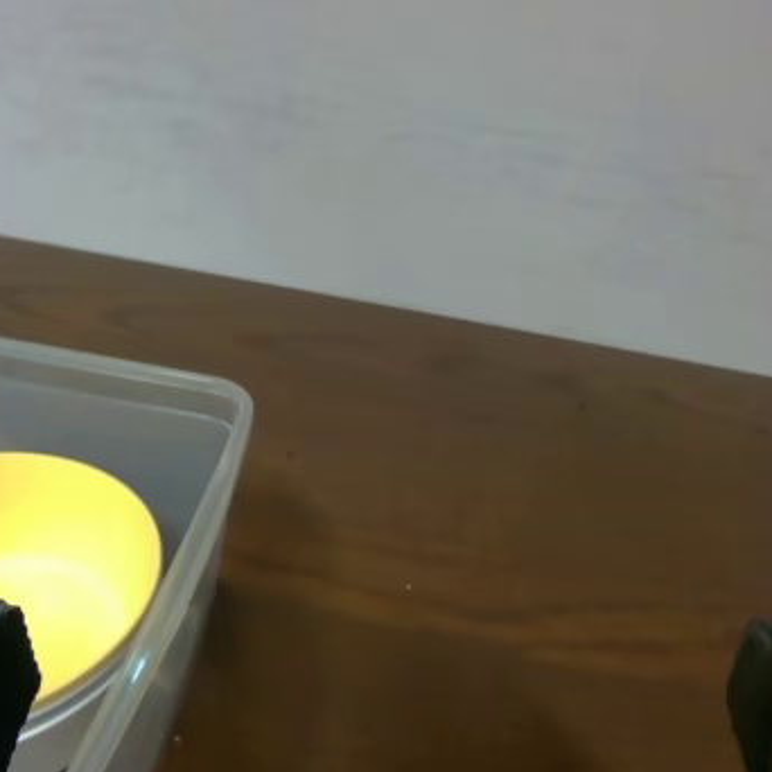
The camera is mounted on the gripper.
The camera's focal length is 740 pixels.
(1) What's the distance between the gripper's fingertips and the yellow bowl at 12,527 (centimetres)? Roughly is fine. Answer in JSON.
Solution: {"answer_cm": 23}
